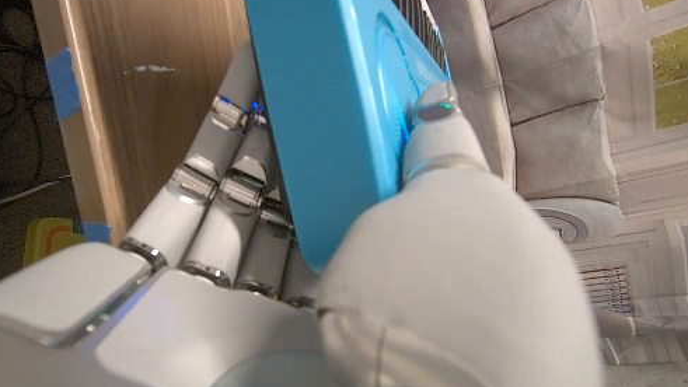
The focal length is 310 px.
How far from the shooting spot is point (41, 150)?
75.3cm

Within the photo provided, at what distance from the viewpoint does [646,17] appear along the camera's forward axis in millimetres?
627

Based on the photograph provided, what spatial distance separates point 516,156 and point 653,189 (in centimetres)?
23.5

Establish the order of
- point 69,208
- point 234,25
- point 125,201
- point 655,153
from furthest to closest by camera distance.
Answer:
point 69,208 > point 655,153 > point 234,25 > point 125,201

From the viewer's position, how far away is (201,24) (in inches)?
8.02

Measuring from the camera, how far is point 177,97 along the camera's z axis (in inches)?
7.07

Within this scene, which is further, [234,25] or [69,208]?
[69,208]

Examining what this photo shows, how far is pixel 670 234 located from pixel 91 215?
0.903 m

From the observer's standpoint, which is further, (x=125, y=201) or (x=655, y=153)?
(x=655, y=153)

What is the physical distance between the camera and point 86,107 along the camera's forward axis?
13.4 cm

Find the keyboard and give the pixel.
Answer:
[332,111]

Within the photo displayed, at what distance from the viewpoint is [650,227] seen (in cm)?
67.5

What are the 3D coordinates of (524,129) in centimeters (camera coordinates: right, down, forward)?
(38.5, -12.4, 74.4)

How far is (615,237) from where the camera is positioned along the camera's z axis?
68.9 cm

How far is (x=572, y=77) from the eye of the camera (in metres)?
0.684

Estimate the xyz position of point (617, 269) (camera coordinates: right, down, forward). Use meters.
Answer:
(0.543, 0.147, 0.693)

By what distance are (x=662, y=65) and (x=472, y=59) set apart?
298 mm

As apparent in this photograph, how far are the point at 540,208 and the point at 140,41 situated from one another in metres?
0.790
